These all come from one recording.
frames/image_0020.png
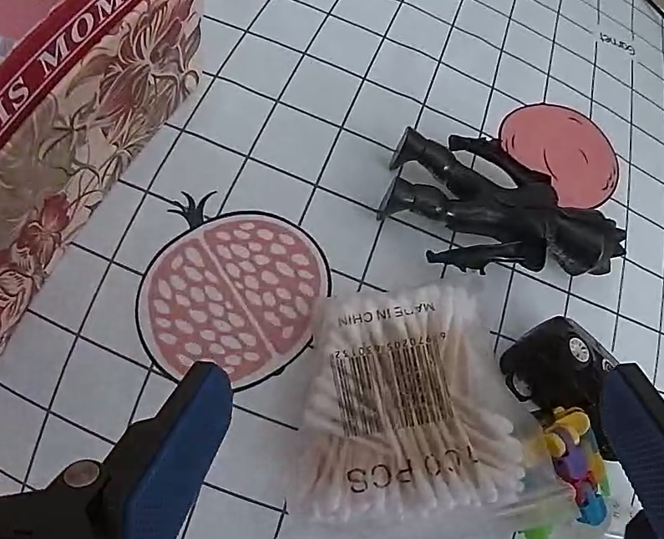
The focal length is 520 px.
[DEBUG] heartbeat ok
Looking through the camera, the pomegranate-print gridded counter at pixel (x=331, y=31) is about 22.5 centimeters away.
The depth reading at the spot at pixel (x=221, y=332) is 17.8 centimeters.
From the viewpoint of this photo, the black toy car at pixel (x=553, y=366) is 16.8 centimeters away.
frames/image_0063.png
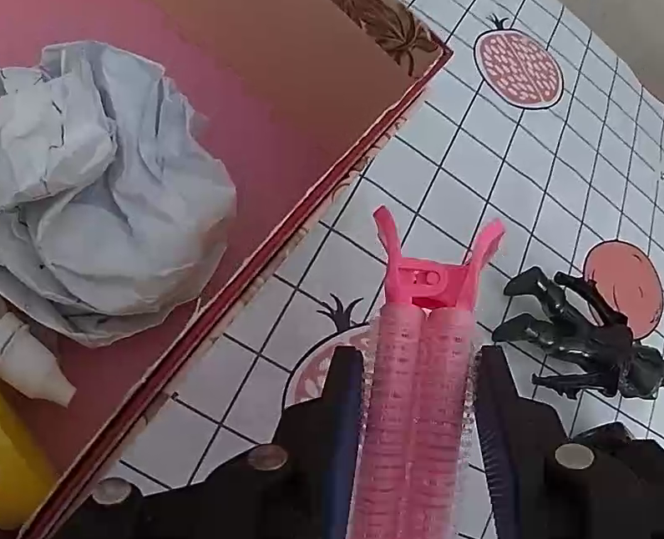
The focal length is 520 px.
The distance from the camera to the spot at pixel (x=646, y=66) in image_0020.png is 27.0 centimeters.
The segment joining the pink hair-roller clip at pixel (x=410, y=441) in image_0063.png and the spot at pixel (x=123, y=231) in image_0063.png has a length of 9.5 centimeters.
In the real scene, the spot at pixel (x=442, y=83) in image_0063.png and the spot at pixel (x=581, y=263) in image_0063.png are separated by 12.4 centimeters, point to point.
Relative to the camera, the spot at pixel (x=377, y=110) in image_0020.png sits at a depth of 21.7 centimeters.
